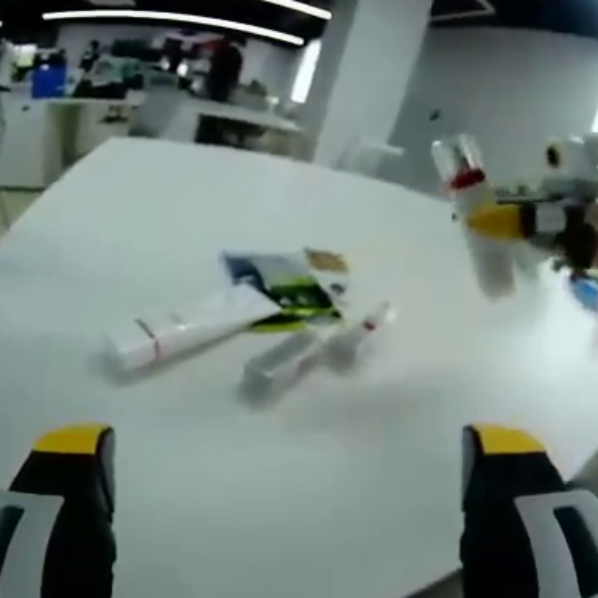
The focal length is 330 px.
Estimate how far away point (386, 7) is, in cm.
212.2
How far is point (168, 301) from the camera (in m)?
0.346
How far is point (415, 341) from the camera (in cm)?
40.0
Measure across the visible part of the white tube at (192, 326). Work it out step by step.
True size ≈ 4.0 cm
Endpoints: (185, 306), (199, 346)
Apparent size = √((199 - 185)² + (346 - 306)²) = 42 px
